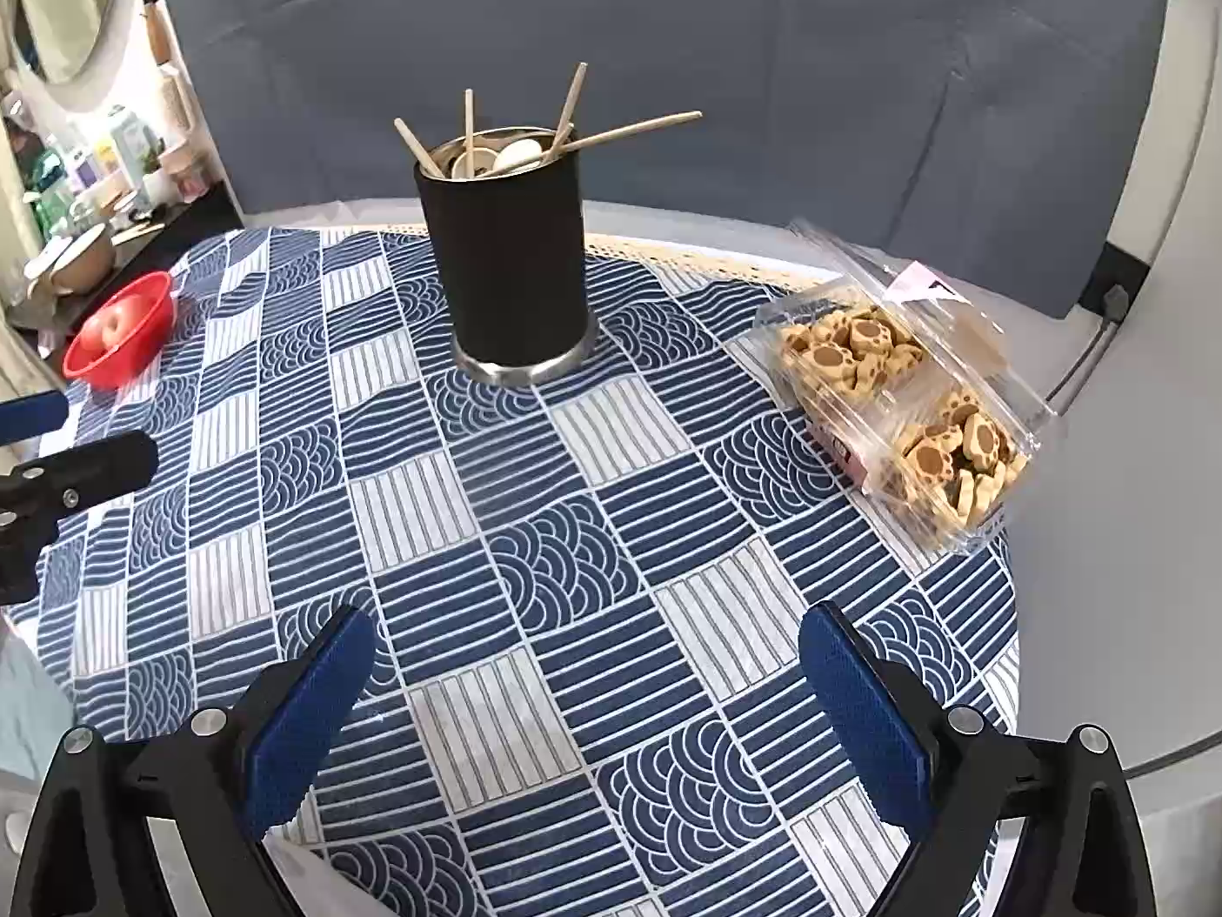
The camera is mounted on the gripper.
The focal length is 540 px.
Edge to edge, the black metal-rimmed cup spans 0.097 m.
